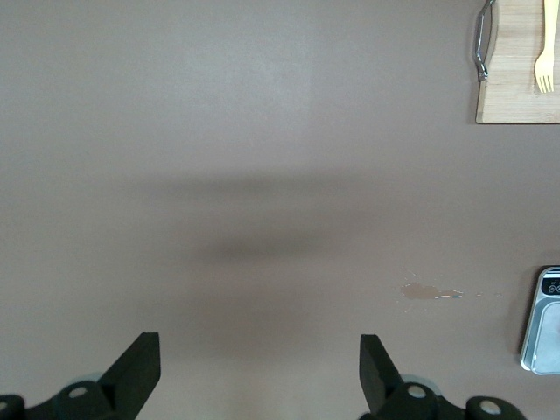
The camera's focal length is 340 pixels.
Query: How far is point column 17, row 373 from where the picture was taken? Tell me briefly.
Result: 56.8 cm or so.
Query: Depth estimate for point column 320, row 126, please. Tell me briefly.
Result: It's roughly 49.2 cm from the lens.
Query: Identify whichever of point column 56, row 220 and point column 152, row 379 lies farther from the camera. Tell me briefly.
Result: Point column 56, row 220 is the farther one.
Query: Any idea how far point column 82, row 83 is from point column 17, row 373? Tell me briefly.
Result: 49.1 cm or so.
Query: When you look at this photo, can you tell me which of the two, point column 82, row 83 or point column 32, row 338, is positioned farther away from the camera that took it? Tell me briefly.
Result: I'd go with point column 32, row 338.
